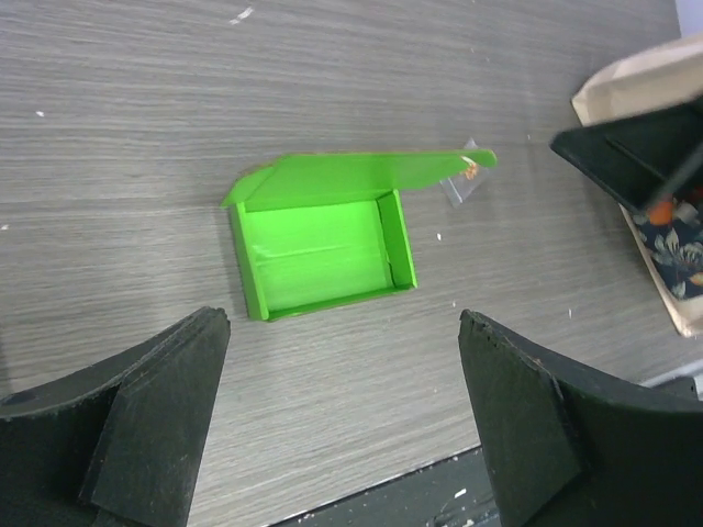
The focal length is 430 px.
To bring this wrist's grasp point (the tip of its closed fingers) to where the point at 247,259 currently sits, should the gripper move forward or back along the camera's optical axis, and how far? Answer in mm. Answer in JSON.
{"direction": "forward", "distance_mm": 137}

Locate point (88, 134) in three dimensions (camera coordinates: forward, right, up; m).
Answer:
(0.270, -0.167, 0.083)

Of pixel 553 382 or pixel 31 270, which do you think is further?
pixel 31 270

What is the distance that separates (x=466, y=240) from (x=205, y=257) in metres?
0.232

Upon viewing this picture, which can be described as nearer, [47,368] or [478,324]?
[478,324]

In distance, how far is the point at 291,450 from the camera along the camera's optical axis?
0.307 m

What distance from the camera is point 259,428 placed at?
29.9 cm

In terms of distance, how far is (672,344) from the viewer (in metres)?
0.534

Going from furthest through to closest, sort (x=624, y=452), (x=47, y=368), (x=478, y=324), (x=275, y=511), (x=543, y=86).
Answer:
(x=543, y=86) → (x=275, y=511) → (x=47, y=368) → (x=478, y=324) → (x=624, y=452)

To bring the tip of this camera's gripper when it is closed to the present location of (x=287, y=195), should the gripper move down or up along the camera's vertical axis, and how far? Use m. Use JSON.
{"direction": "up", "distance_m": 0.063}

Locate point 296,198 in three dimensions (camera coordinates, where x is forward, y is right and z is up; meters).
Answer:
(0.288, -0.038, 0.045)

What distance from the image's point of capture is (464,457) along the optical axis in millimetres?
374

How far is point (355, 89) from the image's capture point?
14.28 inches

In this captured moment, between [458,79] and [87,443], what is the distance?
431 mm

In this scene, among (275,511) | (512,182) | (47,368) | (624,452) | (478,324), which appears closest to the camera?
(624,452)

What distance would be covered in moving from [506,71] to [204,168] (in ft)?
1.092

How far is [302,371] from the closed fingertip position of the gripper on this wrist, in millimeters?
181

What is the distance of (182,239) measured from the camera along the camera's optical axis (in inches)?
11.38

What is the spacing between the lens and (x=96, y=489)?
0.071 m

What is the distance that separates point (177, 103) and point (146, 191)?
6.6 cm

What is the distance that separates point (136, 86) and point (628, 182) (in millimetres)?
318

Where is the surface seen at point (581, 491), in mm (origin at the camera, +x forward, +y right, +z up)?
(73, 39, -39)

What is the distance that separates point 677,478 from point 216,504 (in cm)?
29.2

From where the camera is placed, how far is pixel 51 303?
9.93 inches

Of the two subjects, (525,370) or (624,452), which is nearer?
(624,452)

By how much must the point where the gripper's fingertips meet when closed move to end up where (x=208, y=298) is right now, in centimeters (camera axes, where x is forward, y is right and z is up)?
(14.3, -9.5, -0.4)

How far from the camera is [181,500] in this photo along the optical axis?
0.351ft
